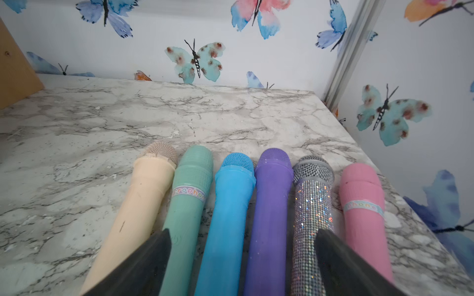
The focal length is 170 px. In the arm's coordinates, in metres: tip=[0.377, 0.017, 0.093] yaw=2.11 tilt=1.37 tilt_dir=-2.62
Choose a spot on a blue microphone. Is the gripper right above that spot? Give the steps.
Blue microphone: at (219, 272)
Where the gripper would land: (232, 275)
Error right in the picture ≈ -0.011 m
Error up in the picture ≈ 0.002 m
Picture right, in the arm's axes = (cos(yaw), sin(yaw)) = (cos(2.11), sin(2.11)) = (-0.513, 0.858)
Picture up, in the arm's axes = (-sin(yaw), cos(yaw)) = (-0.858, -0.513)
Move = error right × picture right + error up × picture up = -0.011 × (-0.513, 0.858) + 0.002 × (-0.858, -0.513) = (0.004, -0.010) m
New position = tip + move = (0.377, 0.017) + (0.004, -0.010) = (0.381, 0.007) m
Distance to move = √(0.004² + (-0.010)²) = 0.011 m
Lined up (within 0.02 m)? 0.011 < 0.02, so yes
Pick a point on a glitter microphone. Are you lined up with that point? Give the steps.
Glitter microphone: at (313, 181)
Where the gripper would land: (232, 275)
Error right in the picture ≈ 0.089 m
Error up in the picture ≈ 0.084 m
Picture right, in the arm's axes = (cos(yaw), sin(yaw)) = (cos(2.11), sin(2.11)) = (-0.513, 0.858)
Picture up, in the arm's axes = (-sin(yaw), cos(yaw)) = (-0.858, -0.513)
Move = error right × picture right + error up × picture up = 0.089 × (-0.513, 0.858) + 0.084 × (-0.858, -0.513) = (-0.118, 0.033) m
New position = tip + move = (0.377, 0.017) + (-0.118, 0.033) = (0.259, 0.050) m
Distance to move = √((-0.118)² + 0.033²) = 0.123 m
Lined up (within 0.02 m)? 0.123 ≥ 0.02, so no
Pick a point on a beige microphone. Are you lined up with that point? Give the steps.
Beige microphone: at (155, 163)
Where the gripper would land: (232, 275)
Error right in the picture ≈ -0.091 m
Error up in the picture ≈ 0.092 m
Picture right, in the arm's axes = (cos(yaw), sin(yaw)) = (cos(2.11), sin(2.11)) = (-0.513, 0.858)
Picture up, in the arm's axes = (-sin(yaw), cos(yaw)) = (-0.858, -0.513)
Move = error right × picture right + error up × picture up = -0.091 × (-0.513, 0.858) + 0.092 × (-0.858, -0.513) = (-0.032, -0.125) m
New position = tip + move = (0.377, 0.017) + (-0.032, -0.125) = (0.345, -0.108) m
Distance to move = √((-0.032)² + (-0.125)²) = 0.129 m
Lined up (within 0.02 m)? 0.129 ≥ 0.02, so no
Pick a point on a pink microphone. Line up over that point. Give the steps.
Pink microphone: at (361, 191)
Where the gripper would land: (232, 275)
Error right in the picture ≈ 0.143 m
Error up in the picture ≈ 0.076 m
Picture right, in the arm's axes = (cos(yaw), sin(yaw)) = (cos(2.11), sin(2.11)) = (-0.513, 0.858)
Picture up, in the arm's axes = (-sin(yaw), cos(yaw)) = (-0.858, -0.513)
Move = error right × picture right + error up × picture up = 0.143 × (-0.513, 0.858) + 0.076 × (-0.858, -0.513) = (-0.139, 0.084) m
New position = tip + move = (0.377, 0.017) + (-0.139, 0.084) = (0.238, 0.101) m
Distance to move = √((-0.139)² + 0.084²) = 0.162 m
Lined up before moving (within 0.02 m)? 0.162 ≥ 0.02, so no
